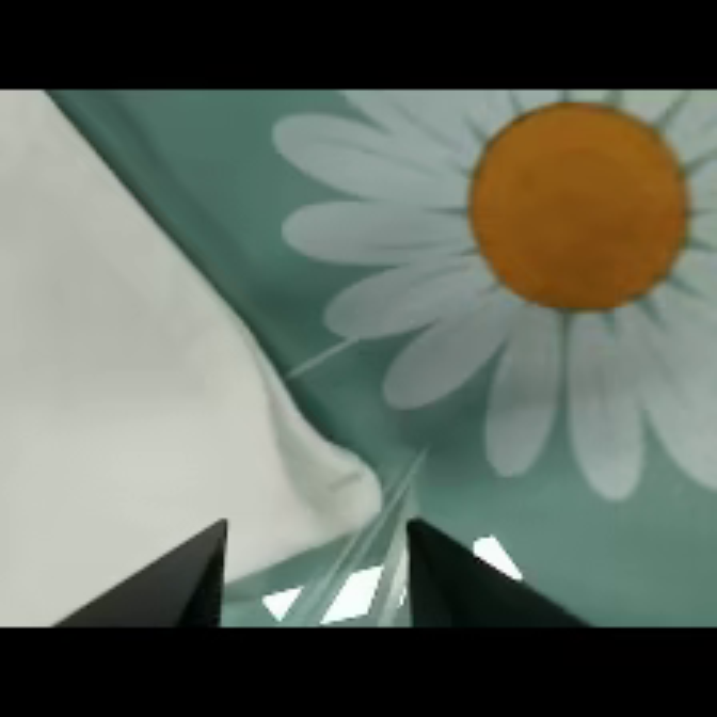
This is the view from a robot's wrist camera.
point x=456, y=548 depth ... 17 cm
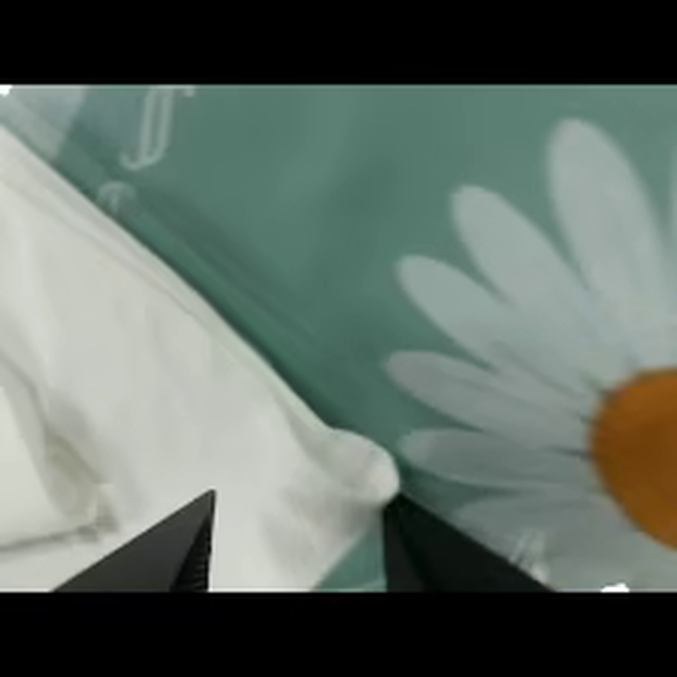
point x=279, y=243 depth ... 16 cm
